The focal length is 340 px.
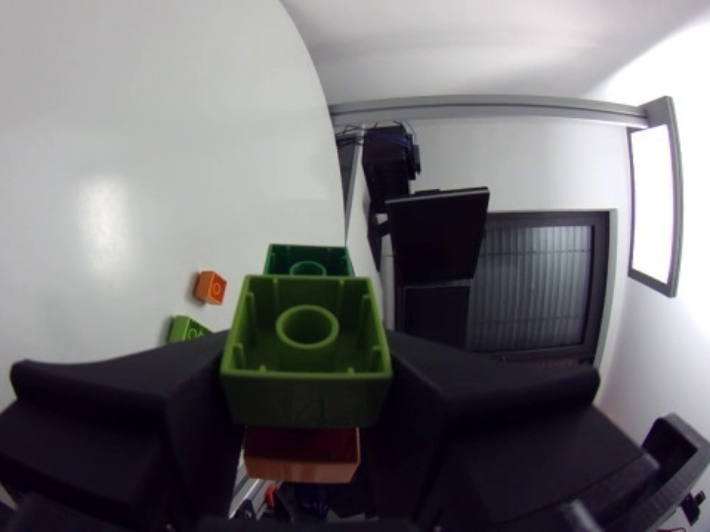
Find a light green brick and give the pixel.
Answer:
(303, 348)

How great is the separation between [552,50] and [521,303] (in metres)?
2.078

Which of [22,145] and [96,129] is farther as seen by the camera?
[96,129]

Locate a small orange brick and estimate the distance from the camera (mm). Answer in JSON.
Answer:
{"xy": [210, 285], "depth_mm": 352}

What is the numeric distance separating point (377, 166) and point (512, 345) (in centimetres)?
204.1

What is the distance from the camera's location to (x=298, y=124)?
2.255 feet

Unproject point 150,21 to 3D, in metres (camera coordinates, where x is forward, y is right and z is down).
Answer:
(0.241, -0.213, -0.267)

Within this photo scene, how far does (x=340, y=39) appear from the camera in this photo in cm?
85.0

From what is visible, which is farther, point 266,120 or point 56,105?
point 266,120

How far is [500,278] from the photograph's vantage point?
2507mm

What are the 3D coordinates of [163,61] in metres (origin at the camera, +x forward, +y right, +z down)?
(0.275, -0.205, -0.226)

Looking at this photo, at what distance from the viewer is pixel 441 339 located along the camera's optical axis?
1.914m

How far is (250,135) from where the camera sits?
48.1 centimetres

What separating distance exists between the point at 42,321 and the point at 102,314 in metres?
0.063

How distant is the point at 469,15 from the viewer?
697mm

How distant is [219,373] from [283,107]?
650 millimetres

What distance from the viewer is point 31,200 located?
0.152 meters

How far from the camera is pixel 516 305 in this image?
2.523m
